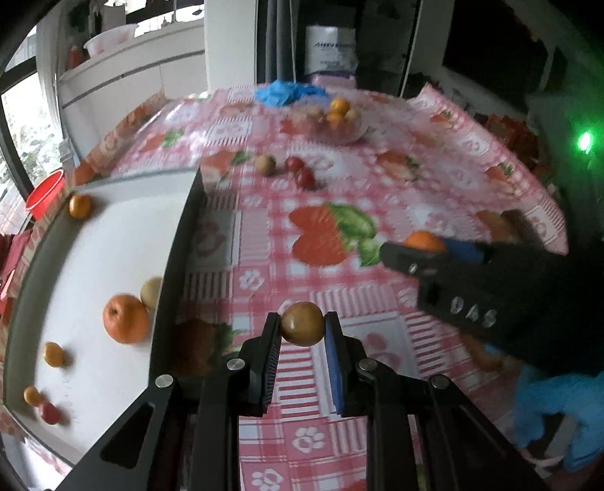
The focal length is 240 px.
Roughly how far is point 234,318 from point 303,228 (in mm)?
104

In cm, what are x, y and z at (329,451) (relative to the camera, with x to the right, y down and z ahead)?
(1.7, 13.0, 10.8)

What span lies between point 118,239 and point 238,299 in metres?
0.157

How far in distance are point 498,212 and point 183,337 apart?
0.439 meters

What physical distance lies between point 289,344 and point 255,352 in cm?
7.4

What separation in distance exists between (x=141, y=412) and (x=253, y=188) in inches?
9.46

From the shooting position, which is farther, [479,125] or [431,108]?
[431,108]

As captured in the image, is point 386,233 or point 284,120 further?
point 284,120

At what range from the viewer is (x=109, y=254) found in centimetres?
18.6

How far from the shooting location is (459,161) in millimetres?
365

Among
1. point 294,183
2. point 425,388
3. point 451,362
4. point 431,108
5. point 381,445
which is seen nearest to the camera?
point 381,445

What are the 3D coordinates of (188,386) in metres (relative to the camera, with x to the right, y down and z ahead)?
(-0.042, 0.051, 0.068)

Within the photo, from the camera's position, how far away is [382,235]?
225 millimetres

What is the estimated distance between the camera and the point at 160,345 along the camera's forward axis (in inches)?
4.85

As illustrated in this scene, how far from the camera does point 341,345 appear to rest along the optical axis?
9.0 centimetres

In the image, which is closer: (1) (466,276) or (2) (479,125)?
(1) (466,276)

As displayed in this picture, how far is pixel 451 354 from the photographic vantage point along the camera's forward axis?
150mm

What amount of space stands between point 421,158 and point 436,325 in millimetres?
289

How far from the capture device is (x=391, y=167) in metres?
0.310

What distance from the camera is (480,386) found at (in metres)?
0.129

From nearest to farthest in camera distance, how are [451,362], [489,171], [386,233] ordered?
[451,362] → [386,233] → [489,171]

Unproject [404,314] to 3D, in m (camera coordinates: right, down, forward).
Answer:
(0.083, 0.055, 0.174)

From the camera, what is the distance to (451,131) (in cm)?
45.5
